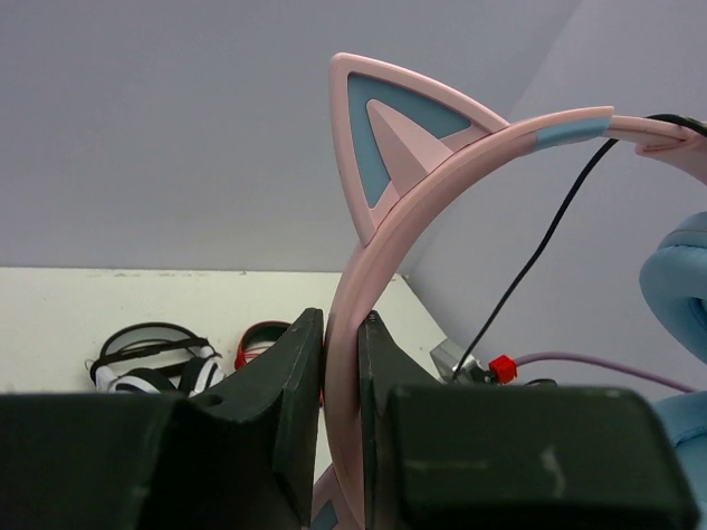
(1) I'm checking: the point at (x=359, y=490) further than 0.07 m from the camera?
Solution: Yes
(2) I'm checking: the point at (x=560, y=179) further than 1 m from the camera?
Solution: No
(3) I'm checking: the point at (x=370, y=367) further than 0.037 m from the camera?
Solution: Yes
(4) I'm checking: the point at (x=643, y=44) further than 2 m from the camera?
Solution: No
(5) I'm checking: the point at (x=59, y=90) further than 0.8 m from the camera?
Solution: No
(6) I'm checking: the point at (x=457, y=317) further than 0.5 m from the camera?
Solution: Yes
